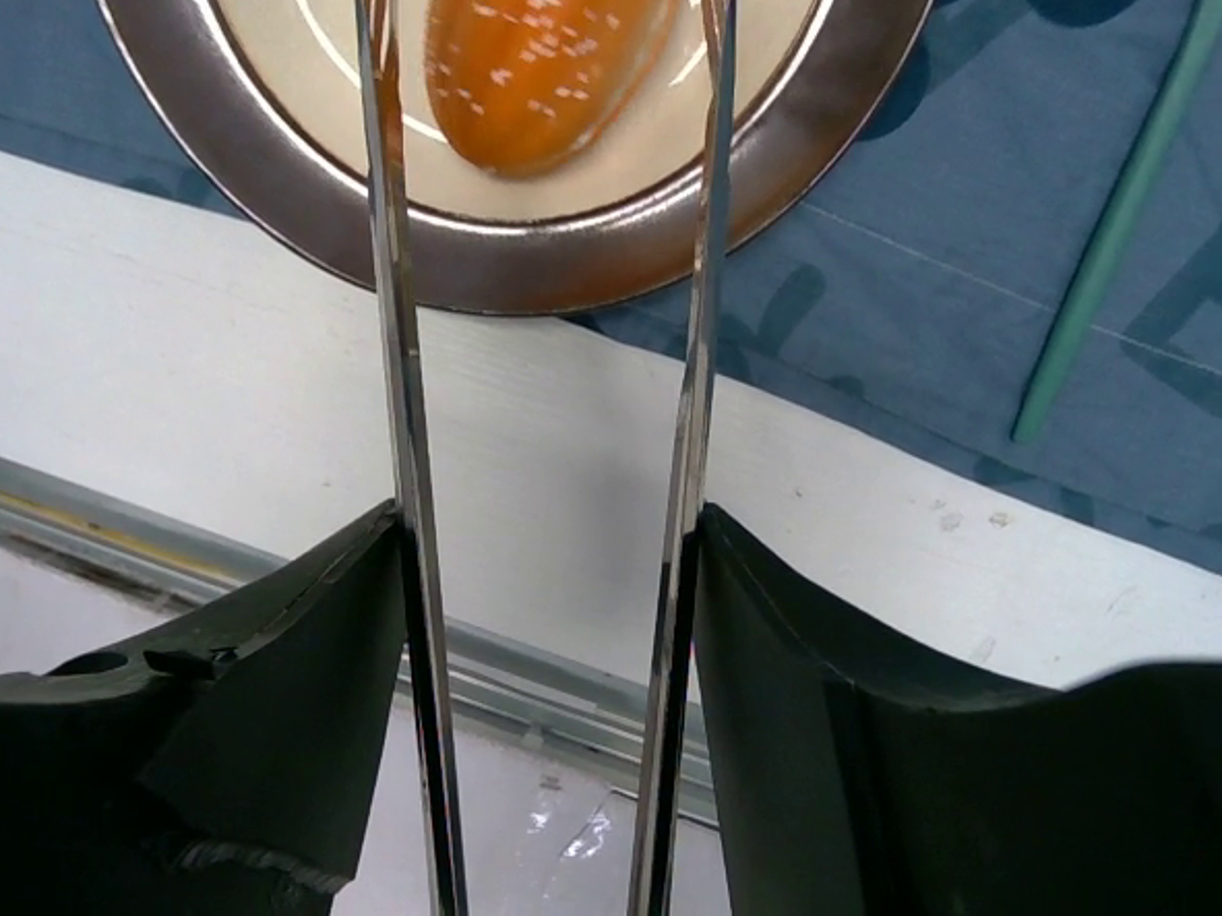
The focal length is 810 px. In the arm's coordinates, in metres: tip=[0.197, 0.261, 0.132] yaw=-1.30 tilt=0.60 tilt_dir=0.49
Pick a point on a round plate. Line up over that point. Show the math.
Round plate: at (544, 265)
Spot straight below the gripper: (621, 374)
Offset right in the picture ≈ -0.020 m
Offset up in the picture ≈ 0.037 m
Picture right, in the arm's axes = (cos(yaw), sin(yaw)) = (cos(-1.30), sin(-1.30)) = (0.267, -0.964)
Picture up, in the arm's axes = (-sin(yaw), cos(yaw)) = (0.964, 0.267)
Move = offset right × picture right + offset up × picture up = -0.020 × (0.267, -0.964) + 0.037 × (0.964, 0.267) = (0.030, 0.029) m
Target = tip + move = (0.197, 0.261) + (0.030, 0.029) = (0.227, 0.290) m
Distance to move = √(0.030² + 0.029²) = 0.042 m
Lined up to begin with (within 0.02 m)? 0.042 ≥ 0.02, so no
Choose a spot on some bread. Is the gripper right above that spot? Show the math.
Bread: at (544, 38)
Spot straight below the gripper: (621, 374)
Offset right in the picture ≈ -0.016 m
Offset up in the picture ≈ 0.093 m
Picture right, in the arm's axes = (cos(yaw), sin(yaw)) = (cos(-1.30), sin(-1.30)) = (0.267, -0.964)
Picture up, in the arm's axes = (-sin(yaw), cos(yaw)) = (0.964, 0.267)
Move = offset right × picture right + offset up × picture up = -0.016 × (0.267, -0.964) + 0.093 × (0.964, 0.267) = (0.085, 0.040) m
Target = tip + move = (0.197, 0.261) + (0.085, 0.040) = (0.282, 0.301) m
Distance to move = √(0.085² + 0.040²) = 0.094 m
Lined up (within 0.02 m)? 0.094 ≥ 0.02, so no
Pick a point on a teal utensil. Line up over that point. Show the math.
Teal utensil: at (1123, 234)
Spot straight below the gripper: (621, 374)
Offset right in the picture ≈ 0.141 m
Offset up in the picture ≈ 0.047 m
Picture right, in the arm's axes = (cos(yaw), sin(yaw)) = (cos(-1.30), sin(-1.30)) = (0.267, -0.964)
Picture up, in the arm's axes = (-sin(yaw), cos(yaw)) = (0.964, 0.267)
Move = offset right × picture right + offset up × picture up = 0.141 × (0.267, -0.964) + 0.047 × (0.964, 0.267) = (0.083, -0.123) m
Target = tip + move = (0.197, 0.261) + (0.083, -0.123) = (0.280, 0.138) m
Distance to move = √(0.083² + (-0.123)²) = 0.148 m
Lined up to begin with (within 0.02 m)? 0.148 ≥ 0.02, so no
